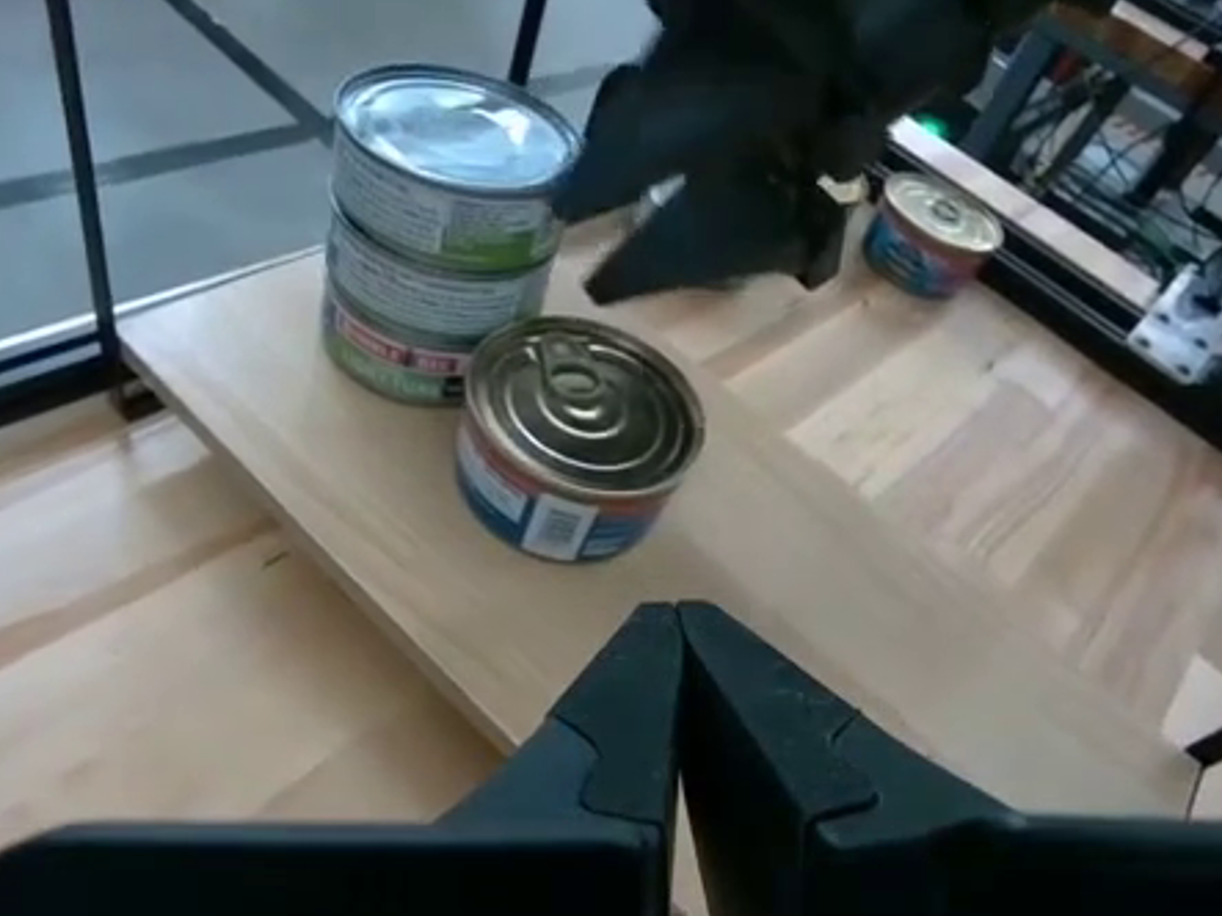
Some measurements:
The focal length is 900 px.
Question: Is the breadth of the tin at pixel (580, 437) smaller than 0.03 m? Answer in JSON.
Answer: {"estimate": false}

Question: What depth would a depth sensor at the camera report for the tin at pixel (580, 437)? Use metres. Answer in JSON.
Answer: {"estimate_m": 0.299}

